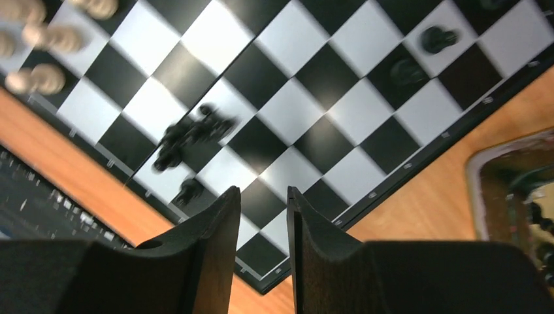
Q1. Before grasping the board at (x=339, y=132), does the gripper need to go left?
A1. no

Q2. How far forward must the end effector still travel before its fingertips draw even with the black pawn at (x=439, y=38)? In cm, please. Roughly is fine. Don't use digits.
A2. seven centimetres

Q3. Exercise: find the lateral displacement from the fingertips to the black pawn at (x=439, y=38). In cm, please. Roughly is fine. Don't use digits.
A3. right by ten centimetres

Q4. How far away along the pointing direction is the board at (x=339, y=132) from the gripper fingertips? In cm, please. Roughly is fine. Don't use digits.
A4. five centimetres

